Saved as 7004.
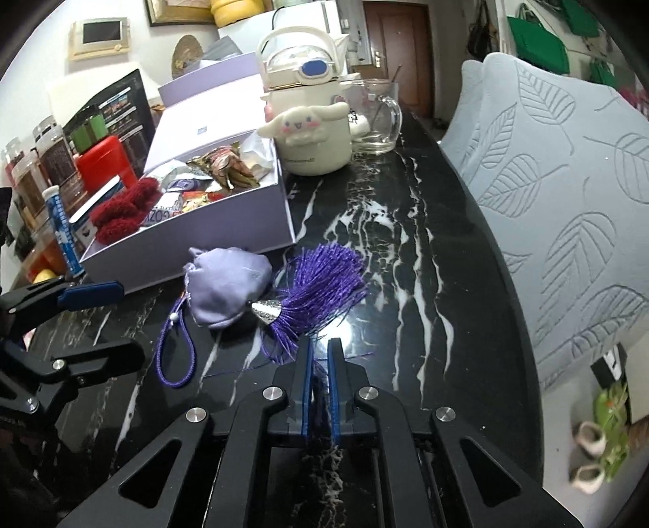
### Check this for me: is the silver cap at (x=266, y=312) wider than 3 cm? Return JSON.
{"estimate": false}

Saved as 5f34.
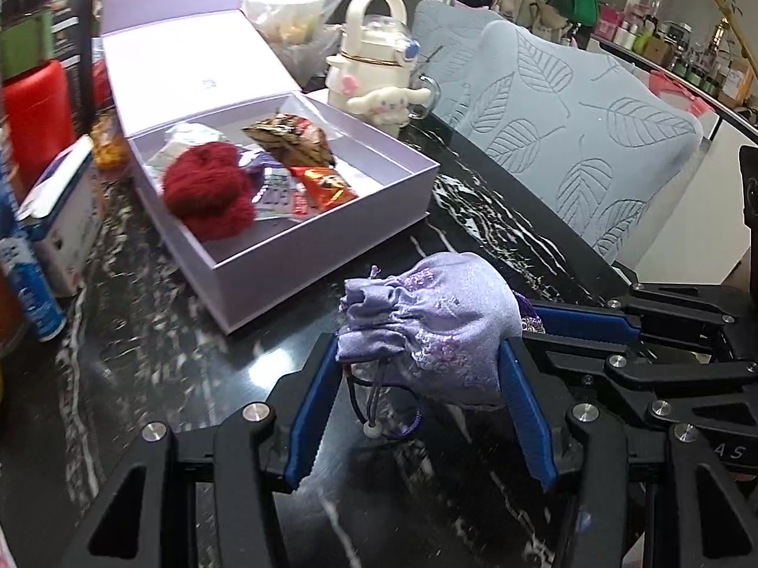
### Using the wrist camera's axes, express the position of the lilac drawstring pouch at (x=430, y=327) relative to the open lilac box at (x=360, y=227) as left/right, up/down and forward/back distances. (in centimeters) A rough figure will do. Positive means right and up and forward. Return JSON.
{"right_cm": 5, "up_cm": -4, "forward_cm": -17}

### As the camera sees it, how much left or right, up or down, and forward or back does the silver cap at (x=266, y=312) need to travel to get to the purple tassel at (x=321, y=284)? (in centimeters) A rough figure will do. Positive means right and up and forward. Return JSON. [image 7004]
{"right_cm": 3, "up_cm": 2, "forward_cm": 1}

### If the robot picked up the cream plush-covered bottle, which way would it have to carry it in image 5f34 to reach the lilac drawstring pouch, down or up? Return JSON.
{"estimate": "down"}

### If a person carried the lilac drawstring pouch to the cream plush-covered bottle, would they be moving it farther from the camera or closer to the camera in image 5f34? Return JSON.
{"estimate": "farther"}

